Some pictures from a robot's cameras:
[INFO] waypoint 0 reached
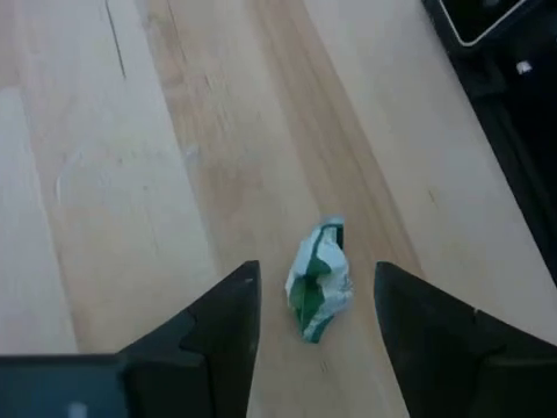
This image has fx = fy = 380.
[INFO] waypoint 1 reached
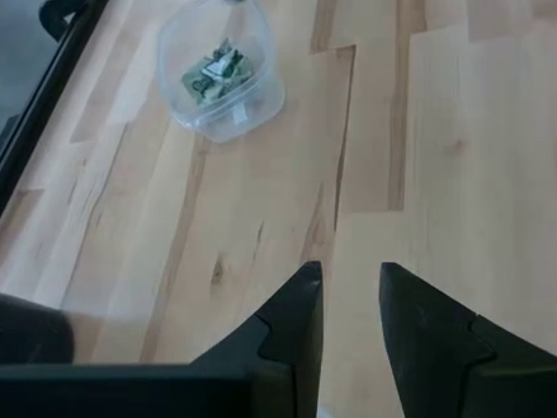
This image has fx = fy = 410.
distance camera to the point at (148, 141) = 39.0 cm
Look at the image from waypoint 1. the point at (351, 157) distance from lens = 28.6 cm
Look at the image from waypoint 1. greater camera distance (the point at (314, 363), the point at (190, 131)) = The point at (190, 131)
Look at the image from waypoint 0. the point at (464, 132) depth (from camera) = 17.6 cm
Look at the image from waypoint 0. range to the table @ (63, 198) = 12.2 cm
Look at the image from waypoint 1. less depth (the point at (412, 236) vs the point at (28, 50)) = The point at (412, 236)
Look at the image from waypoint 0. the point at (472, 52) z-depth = 17.9 cm
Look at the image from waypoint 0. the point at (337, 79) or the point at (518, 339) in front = The point at (518, 339)
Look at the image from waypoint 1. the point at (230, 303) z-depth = 27.6 cm
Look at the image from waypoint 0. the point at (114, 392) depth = 3.6 cm
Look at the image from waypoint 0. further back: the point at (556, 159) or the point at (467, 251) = The point at (556, 159)
